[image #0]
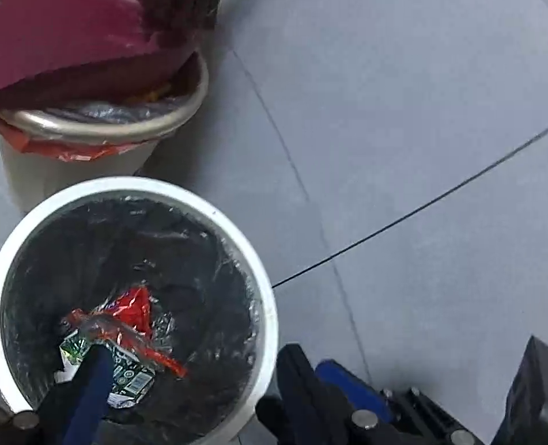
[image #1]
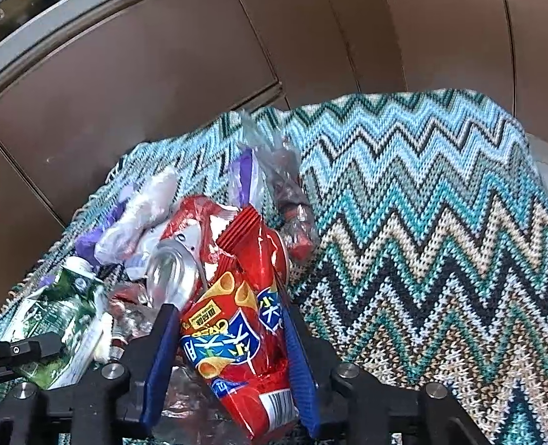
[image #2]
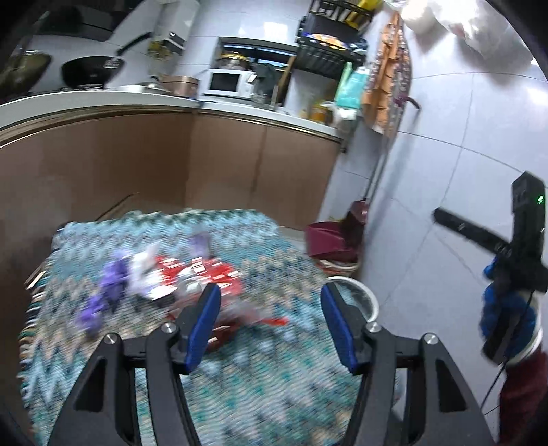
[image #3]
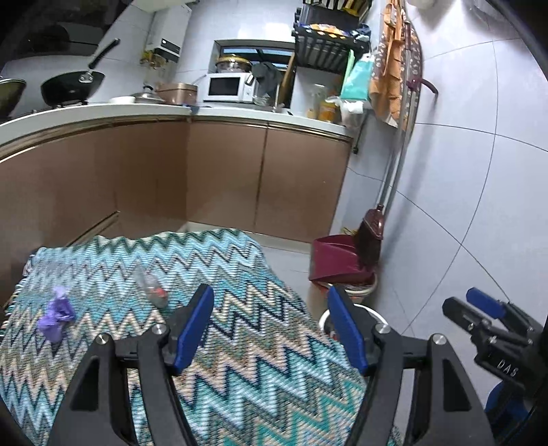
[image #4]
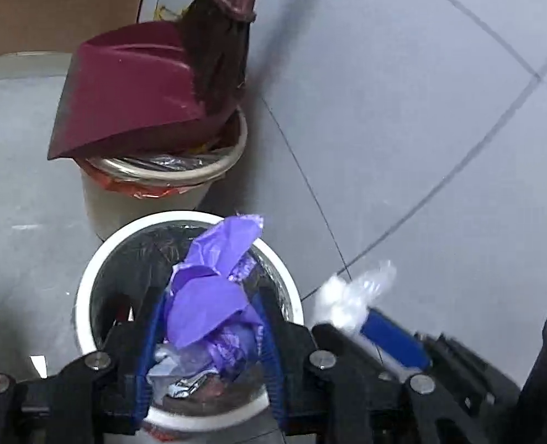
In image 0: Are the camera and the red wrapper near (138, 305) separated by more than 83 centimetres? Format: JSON {"result": false}
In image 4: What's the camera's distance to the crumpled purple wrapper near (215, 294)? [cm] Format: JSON {"result_cm": 10.7}
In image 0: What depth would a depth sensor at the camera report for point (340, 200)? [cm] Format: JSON {"result_cm": 33.0}
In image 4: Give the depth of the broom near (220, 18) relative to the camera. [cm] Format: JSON {"result_cm": 31.6}
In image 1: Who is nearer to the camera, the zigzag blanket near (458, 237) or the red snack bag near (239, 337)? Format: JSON {"result": "red snack bag"}
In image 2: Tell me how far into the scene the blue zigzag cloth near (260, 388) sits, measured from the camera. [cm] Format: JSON {"result_cm": 22.0}
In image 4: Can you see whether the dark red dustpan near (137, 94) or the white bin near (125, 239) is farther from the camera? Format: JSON {"result": "dark red dustpan"}
